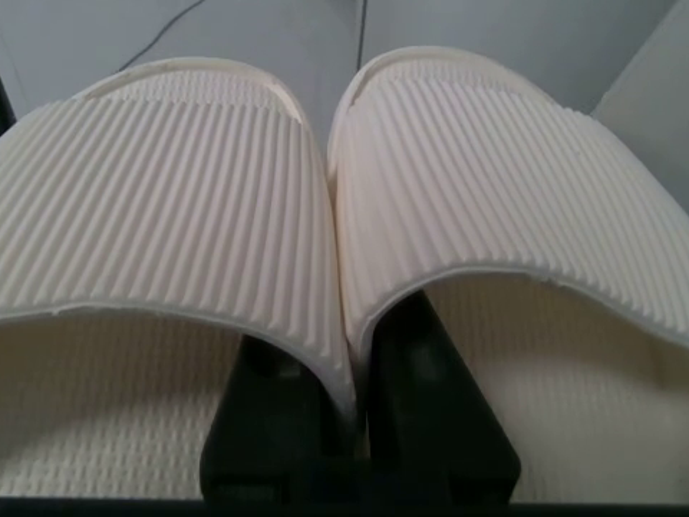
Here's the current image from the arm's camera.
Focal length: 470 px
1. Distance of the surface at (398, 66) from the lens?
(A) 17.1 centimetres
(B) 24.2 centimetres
A
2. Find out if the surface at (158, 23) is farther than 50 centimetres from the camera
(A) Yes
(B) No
A
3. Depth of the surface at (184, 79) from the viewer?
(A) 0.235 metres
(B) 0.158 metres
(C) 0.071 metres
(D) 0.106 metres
B
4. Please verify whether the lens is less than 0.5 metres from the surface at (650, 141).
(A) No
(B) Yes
B
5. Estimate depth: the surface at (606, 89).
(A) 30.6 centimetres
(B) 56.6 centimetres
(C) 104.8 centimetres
A
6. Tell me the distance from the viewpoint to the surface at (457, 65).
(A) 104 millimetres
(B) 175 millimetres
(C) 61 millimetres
B
